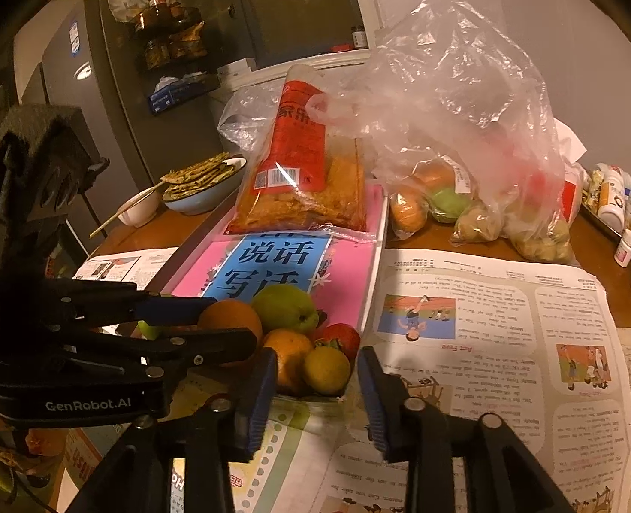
1. Please verify whether the lens is less than 20 cm from the yellow fruit at (326, 368).
a) No b) Yes
b
2. Please report the distance between the lens and the surface at (445, 390).
a) 21.0 cm b) 31.5 cm c) 9.4 cm d) 14.0 cm
d
3. Find the difference in distance from the camera, the orange at (288, 351) versus the surface at (215, 348).
a) 4.4 cm b) 2.3 cm c) 8.4 cm
b
4. please estimate depth for the surface at (363, 497)
a) 4.1 cm b) 6.4 cm c) 10.0 cm
c
5. How far off is the yellow fruit at (326, 368) from the orange at (288, 351)?
a) 8.7 cm b) 4.0 cm c) 2.7 cm d) 5.9 cm
c
6. how far is the surface at (445, 390) from the surface at (191, 246) in real life
a) 30.4 cm b) 11.8 cm c) 48.8 cm d) 18.9 cm
a
7. Distance of the surface at (152, 108) from the lens?
a) 127.3 cm b) 79.2 cm
b
